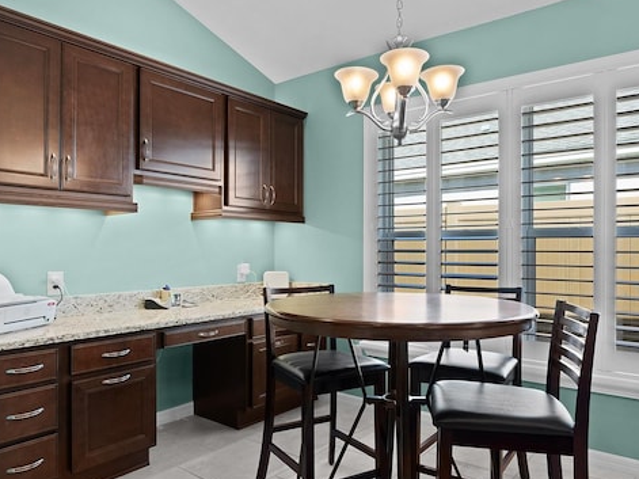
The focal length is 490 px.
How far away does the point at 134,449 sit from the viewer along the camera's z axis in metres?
2.62

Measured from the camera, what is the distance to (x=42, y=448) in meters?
2.27

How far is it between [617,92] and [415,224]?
1.45m

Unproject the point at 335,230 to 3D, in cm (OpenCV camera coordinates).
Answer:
(13, -7, 396)

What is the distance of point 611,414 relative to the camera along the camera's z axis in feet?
8.72

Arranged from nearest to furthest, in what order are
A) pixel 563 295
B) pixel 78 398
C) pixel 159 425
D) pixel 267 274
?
pixel 78 398
pixel 563 295
pixel 159 425
pixel 267 274

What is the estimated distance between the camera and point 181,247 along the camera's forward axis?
11.8ft

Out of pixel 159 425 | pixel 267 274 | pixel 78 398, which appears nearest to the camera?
pixel 78 398

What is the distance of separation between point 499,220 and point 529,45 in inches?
43.1

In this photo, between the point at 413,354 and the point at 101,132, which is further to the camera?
the point at 413,354

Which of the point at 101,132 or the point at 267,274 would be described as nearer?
the point at 101,132

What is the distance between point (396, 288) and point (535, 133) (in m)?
1.41

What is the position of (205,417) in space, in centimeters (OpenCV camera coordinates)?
(-81, 127, 351)

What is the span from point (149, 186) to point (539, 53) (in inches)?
104

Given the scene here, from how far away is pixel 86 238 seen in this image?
3076mm

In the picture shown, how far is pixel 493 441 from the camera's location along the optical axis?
1585mm

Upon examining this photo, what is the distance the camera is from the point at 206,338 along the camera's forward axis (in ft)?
9.72

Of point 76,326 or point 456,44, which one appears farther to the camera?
point 456,44

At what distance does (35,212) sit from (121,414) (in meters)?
1.24

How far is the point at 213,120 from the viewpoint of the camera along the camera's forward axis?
11.2 ft

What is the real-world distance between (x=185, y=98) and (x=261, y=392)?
6.56 ft

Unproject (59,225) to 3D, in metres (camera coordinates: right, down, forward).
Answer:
(-1.52, -0.08, 2.95)

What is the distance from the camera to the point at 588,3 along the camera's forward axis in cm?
281
